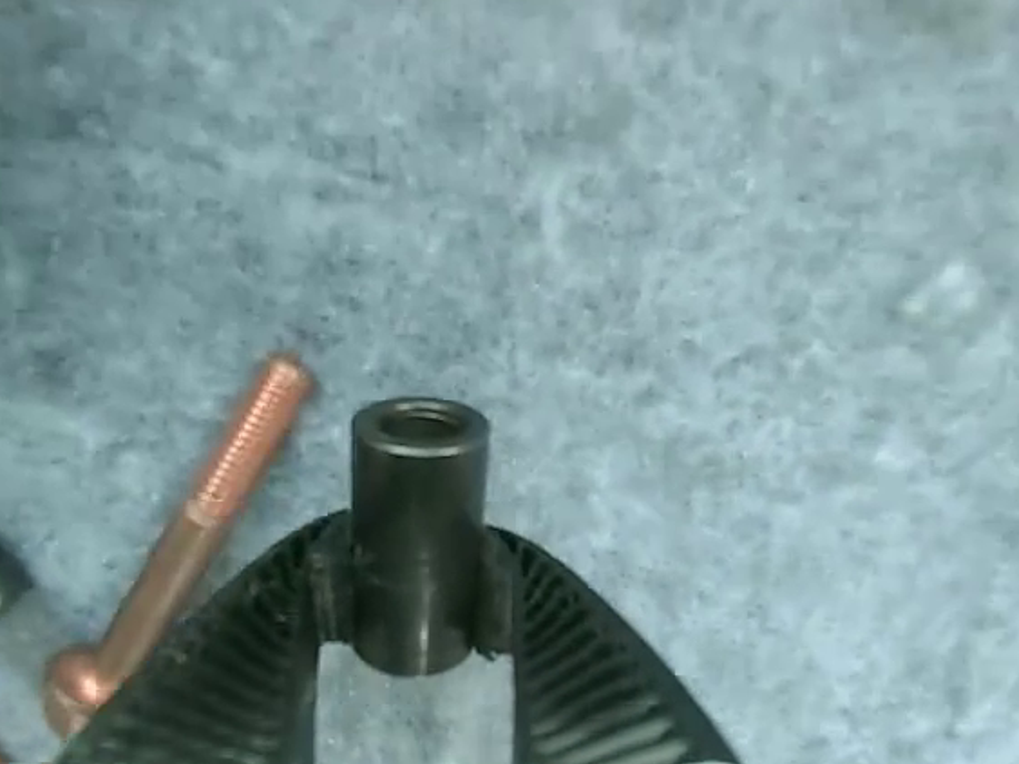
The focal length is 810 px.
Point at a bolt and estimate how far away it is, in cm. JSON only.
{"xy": [84, 676], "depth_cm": 13.7}
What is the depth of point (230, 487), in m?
0.134
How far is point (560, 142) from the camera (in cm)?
12.9
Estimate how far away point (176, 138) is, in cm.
13.1
